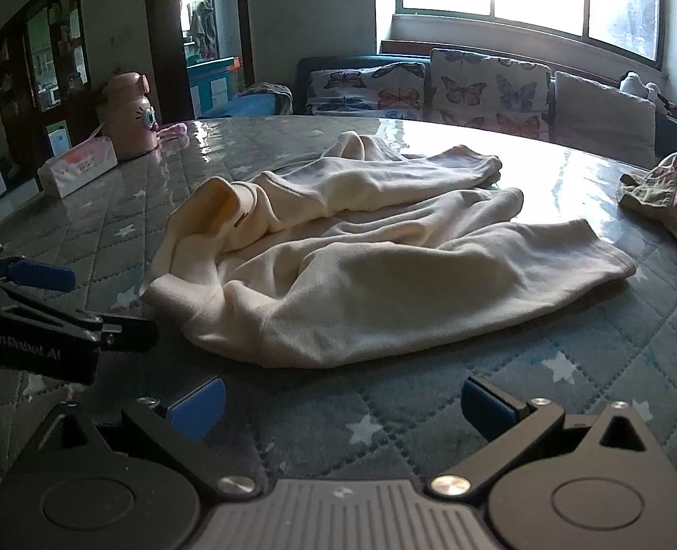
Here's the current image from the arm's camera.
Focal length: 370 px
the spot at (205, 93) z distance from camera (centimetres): 302
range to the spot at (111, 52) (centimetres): 212
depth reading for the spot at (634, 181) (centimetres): 38
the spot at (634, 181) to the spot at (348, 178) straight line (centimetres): 42
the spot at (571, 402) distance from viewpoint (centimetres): 16
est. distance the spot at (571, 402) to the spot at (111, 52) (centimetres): 336
